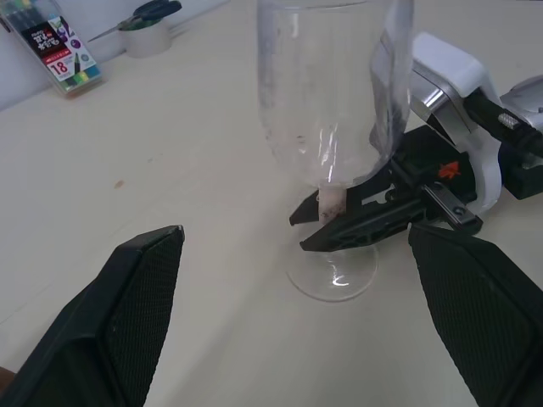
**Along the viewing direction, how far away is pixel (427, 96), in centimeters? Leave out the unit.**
15.3

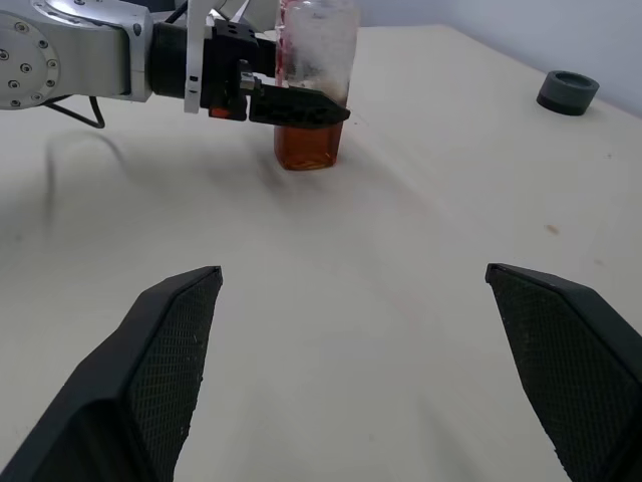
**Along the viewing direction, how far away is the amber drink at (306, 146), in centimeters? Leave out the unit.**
34.0

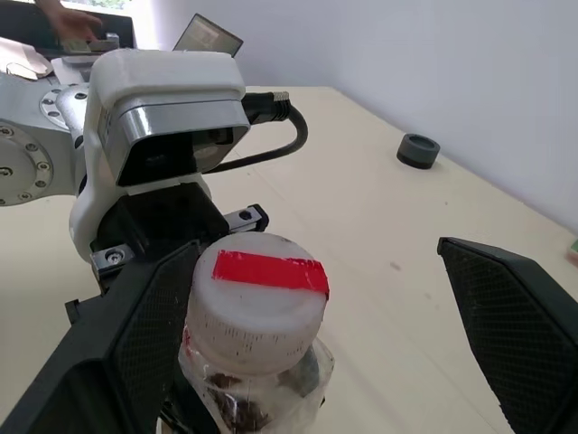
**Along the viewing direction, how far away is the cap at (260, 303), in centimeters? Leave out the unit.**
9.4

